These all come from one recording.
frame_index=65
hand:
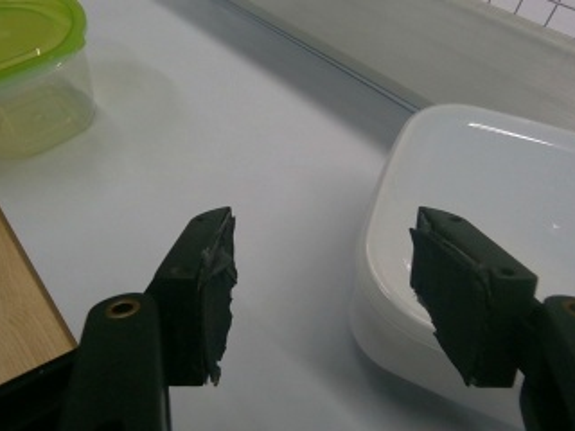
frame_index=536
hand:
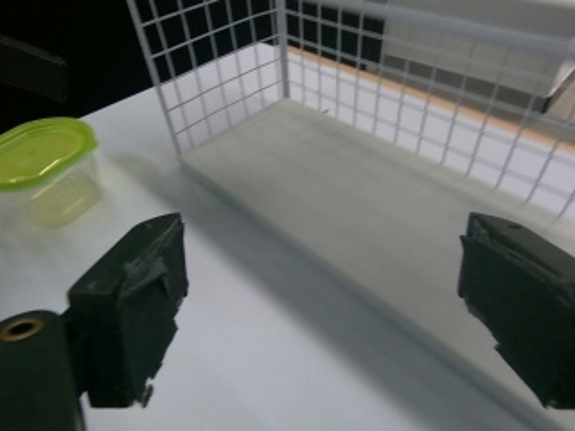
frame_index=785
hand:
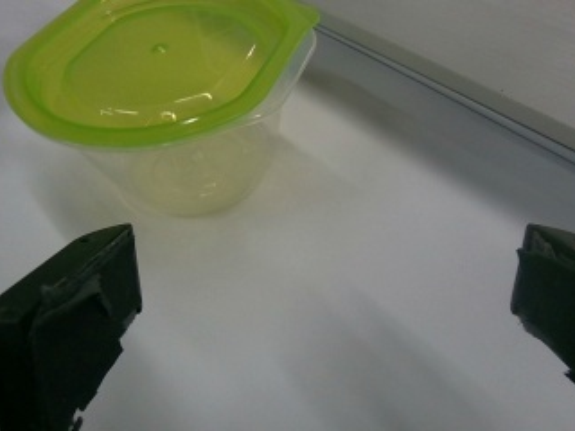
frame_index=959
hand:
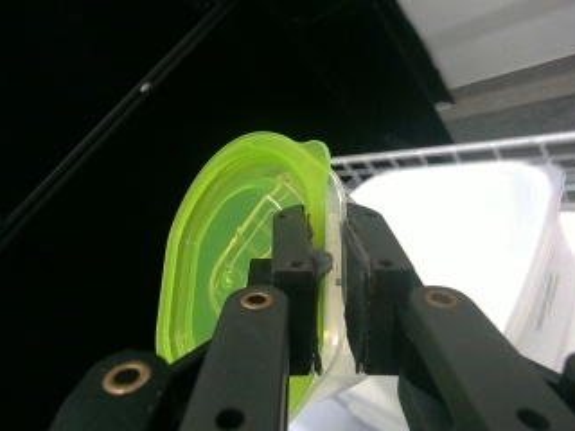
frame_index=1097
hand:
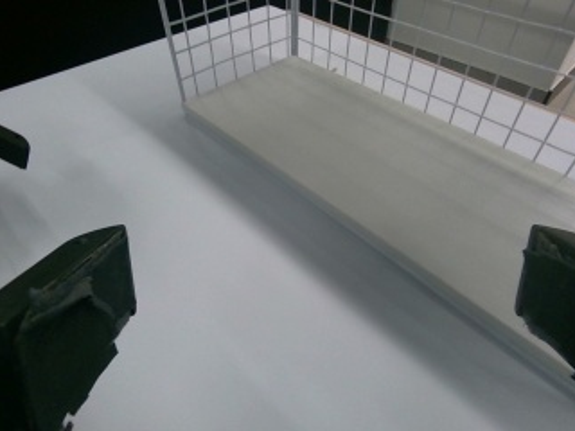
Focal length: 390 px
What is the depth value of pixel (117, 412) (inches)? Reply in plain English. I'd say 8.1 in.
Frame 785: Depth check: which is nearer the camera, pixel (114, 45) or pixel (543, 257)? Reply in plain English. Pixel (543, 257), by the look of it.
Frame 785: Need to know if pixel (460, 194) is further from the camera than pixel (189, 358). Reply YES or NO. YES
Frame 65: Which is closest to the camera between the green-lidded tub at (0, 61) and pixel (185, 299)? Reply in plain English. Looks like pixel (185, 299).
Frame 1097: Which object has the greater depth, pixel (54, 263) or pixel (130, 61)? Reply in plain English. Pixel (130, 61), it's more distant.
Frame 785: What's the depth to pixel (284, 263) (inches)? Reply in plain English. Estimated at 6.2 in.
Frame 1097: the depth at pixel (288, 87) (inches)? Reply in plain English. It's about 15.8 in away.
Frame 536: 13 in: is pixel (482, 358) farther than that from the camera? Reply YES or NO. NO
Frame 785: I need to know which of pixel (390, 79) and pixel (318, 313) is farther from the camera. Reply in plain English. Pixel (390, 79) is the farther one.
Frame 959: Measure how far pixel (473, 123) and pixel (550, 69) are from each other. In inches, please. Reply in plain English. Roughly 13.3 in in a straight line.
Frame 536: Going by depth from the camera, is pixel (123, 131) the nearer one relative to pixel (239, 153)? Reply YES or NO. NO
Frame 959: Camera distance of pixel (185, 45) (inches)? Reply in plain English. The depth is 44.3 in.
